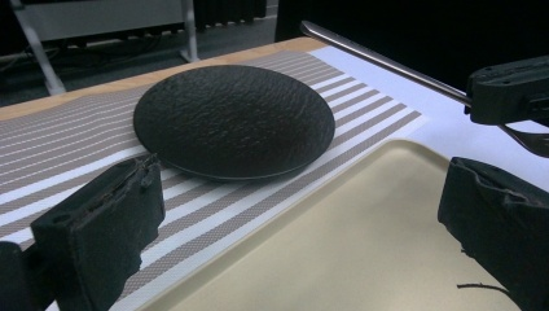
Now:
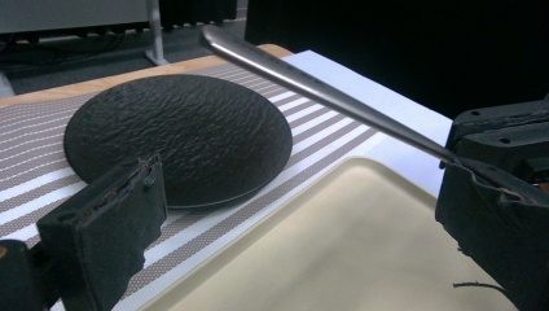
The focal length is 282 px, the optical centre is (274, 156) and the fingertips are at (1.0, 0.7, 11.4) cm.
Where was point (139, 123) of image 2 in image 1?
[193, 109]
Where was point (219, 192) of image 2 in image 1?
[270, 167]
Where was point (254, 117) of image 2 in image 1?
[296, 102]
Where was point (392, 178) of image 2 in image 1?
[435, 159]
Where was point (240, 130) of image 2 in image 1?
[284, 114]
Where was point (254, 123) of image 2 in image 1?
[297, 108]
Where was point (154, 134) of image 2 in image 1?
[207, 118]
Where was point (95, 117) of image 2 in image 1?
[156, 103]
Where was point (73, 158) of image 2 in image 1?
[142, 137]
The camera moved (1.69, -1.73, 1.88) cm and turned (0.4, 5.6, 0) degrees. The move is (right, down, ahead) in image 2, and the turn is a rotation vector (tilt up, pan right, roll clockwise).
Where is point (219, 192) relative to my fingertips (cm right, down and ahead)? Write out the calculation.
Same point in image 1: (270, 167)
Lens distortion: small
Without the rotation = (270, 167) rotated by (-0.4, -5.6, 0) degrees = (242, 169)
Disparity in x = 242 − 219 = 23 px
Pixels from centre = 242 − 274 = -32 px
Depth = (focal length × move right − pixels from centre × move ahead) ÷ disparity = (282 × 1.69 − (-32) × 1.88) ÷ 23 = (476.58 − (-60.16)) ÷ 23 = 536.74 ÷ 23 = 23.3 cm
Right of the camera = (x − centre x) × depth ÷ focal length = (219 − 274) × 23.3 ÷ 282 = -4.5 cm
Down from the camera = (y − centre y) × depth ÷ focal length = (192 − 156) × 23.3 ÷ 282 = 3.0 cm
From the fingertips = (right, down, depth) − fingertips = (-4.5, 3.0, 23.3) − (1.0, 0.7, 11.4) = (-5.5, 2.3, 11.9) cm
Between the fingers? no
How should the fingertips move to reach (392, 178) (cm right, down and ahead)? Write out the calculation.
Same point in image 1: (435, 159)
Lens distortion: small
Without the rotation = (435, 159) rotated by (-0.4, -5.6, 0) degrees = (400, 161)
Disparity in y = 161 − 178 = -17 px
Pixels from centre = 161 − 156 = 5 px
Depth = (focal length × move down − pixels from centre × move ahead) ÷ disparity = (282 × (-1.73) − 5 × 1.88) ÷ (-17) = (-487.86 − 9.4) ÷ (-17) = -497.26 ÷ (-17) = 29.3 cm
Right of the camera = (x − centre x) × depth ÷ focal length = (392 − 274) × 29.3 ÷ 282 = 12.3 cm
Down from the camera = (y − centre y) × depth ÷ focal length = (178 − 156) × 29.3 ÷ 282 = 2.3 cm
From the fingertips = (right, down, depth) − fingertips = (12.3, 2.3, 29.3) − (1.0, 0.7, 11.4) = (11.3, 1.6, 17.9) cm
Between the fingers? no
